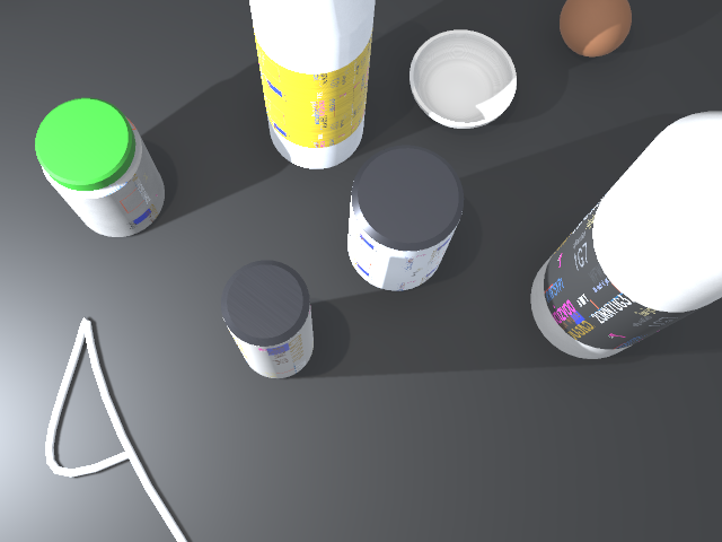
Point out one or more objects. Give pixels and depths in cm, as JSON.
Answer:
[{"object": "can", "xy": [270, 317], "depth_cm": 48.6}, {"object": "jar", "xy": [100, 166], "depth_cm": 53.6}, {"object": "bowl", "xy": [463, 79], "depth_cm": 67.9}]

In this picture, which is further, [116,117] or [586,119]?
[586,119]

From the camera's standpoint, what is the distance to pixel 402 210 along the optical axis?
533 mm

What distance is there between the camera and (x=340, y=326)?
0.622m

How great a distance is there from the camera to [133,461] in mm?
584

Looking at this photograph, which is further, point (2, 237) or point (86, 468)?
point (2, 237)

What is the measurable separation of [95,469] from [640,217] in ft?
1.326

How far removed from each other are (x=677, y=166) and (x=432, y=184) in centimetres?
17.9

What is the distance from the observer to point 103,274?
2.056 feet

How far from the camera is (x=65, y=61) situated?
675 mm

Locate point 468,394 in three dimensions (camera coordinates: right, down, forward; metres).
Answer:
(0.080, 0.092, 0.612)

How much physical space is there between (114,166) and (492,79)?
316 millimetres

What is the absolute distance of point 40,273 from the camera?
625 mm

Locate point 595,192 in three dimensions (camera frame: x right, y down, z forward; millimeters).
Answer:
(188, -63, 661)

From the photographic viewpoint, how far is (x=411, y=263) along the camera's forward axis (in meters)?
0.558

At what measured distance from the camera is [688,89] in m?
0.689

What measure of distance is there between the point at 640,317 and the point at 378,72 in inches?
12.17

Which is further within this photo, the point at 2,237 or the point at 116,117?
the point at 2,237
